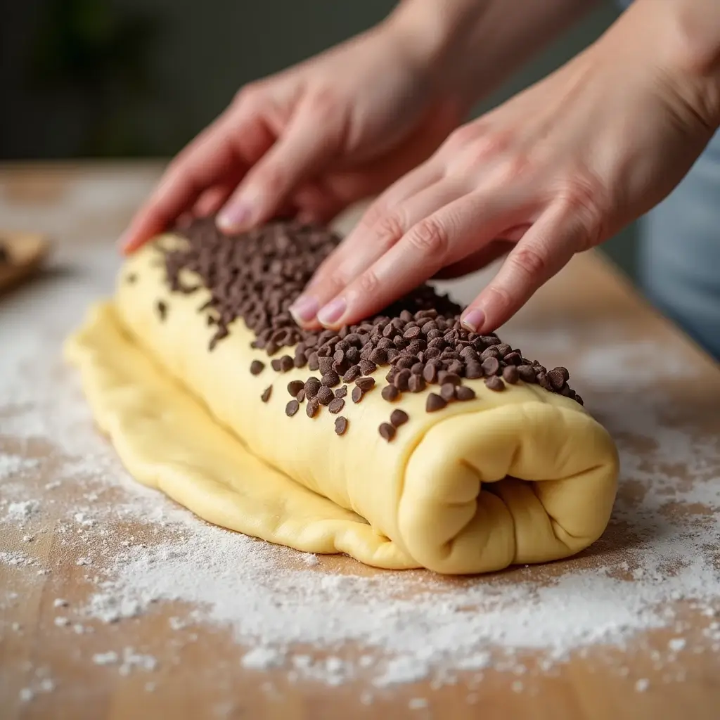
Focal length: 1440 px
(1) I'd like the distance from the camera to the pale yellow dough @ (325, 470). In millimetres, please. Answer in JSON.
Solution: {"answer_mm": 625}
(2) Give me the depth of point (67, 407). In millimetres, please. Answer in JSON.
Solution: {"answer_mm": 756}
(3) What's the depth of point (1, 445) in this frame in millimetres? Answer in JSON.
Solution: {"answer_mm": 710}
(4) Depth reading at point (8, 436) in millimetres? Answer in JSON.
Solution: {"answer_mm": 719}
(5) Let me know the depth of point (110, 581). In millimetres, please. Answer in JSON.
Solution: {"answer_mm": 596}
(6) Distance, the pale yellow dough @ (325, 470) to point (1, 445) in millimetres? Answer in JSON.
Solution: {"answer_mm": 184}
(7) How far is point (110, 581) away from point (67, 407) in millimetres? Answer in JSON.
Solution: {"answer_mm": 181}
